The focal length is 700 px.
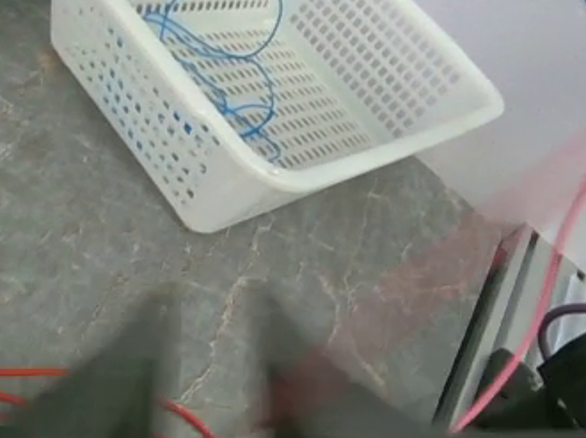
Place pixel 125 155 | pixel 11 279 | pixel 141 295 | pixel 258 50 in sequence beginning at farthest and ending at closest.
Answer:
pixel 258 50
pixel 125 155
pixel 141 295
pixel 11 279

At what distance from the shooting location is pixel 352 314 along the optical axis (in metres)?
0.50

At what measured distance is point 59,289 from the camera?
1.225ft

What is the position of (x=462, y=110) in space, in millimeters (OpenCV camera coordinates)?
(146, -95, 624)

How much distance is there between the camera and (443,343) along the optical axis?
0.54m

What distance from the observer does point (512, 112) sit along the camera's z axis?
26.87 inches

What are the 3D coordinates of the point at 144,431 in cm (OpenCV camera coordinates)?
(-1.7, 2.4, 7.8)

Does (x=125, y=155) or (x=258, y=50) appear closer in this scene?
(x=125, y=155)

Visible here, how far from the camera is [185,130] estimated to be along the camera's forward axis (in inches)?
15.79

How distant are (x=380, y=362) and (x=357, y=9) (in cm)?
34.4

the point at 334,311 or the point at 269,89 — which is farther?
the point at 269,89

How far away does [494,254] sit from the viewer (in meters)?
0.67

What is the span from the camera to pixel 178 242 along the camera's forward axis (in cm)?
44.7

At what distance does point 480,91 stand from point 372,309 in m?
0.23

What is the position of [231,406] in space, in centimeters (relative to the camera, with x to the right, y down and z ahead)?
(-3.5, 10.6, 39.2)

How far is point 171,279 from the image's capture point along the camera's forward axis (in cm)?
42.4

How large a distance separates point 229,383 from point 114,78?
205mm

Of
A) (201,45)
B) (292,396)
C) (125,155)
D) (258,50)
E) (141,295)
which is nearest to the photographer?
(292,396)

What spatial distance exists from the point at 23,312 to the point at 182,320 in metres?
0.09

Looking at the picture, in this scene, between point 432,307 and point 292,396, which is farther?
point 432,307

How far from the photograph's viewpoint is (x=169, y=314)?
122mm

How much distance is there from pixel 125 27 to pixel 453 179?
0.44m

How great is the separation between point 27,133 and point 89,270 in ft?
0.35
